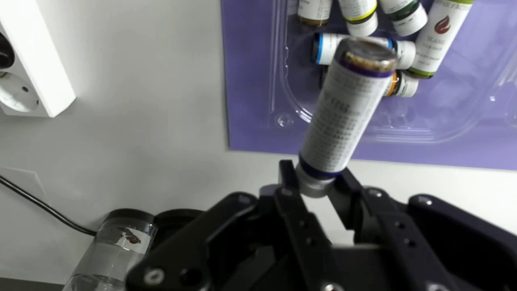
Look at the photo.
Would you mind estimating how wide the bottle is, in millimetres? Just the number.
23
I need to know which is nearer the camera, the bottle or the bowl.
bottle
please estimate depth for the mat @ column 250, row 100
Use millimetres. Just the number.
293
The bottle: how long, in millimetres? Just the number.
81
